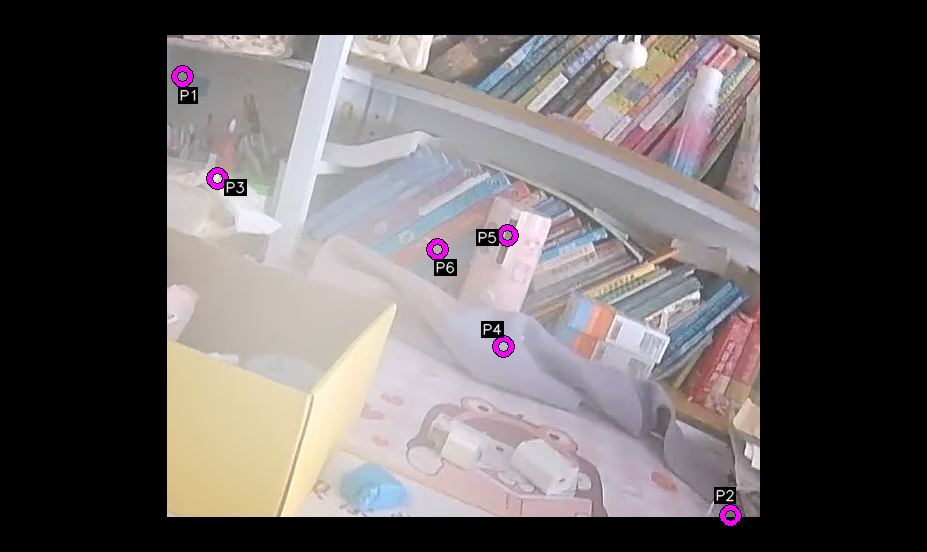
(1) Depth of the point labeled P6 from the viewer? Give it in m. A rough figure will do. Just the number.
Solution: 0.94
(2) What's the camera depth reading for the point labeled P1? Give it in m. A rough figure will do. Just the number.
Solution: 1.16
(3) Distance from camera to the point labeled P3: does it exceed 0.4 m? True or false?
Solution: True
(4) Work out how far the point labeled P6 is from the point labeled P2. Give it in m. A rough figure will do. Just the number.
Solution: 0.54
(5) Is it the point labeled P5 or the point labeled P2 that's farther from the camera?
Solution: point labeled P5
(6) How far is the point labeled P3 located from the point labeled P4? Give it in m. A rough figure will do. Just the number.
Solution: 0.40
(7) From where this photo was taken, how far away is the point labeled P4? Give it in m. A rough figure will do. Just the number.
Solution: 0.76
